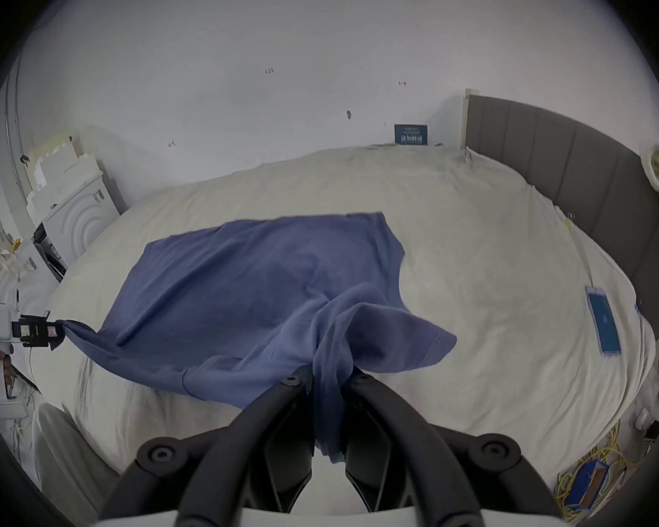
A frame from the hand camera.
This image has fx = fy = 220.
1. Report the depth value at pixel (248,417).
roughly 59 millimetres
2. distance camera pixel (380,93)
roughly 817 millimetres
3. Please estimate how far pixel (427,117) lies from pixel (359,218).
roughly 896 millimetres
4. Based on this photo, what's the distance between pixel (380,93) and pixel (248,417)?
roughly 1173 millimetres
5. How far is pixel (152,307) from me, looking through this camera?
roughly 319 millimetres
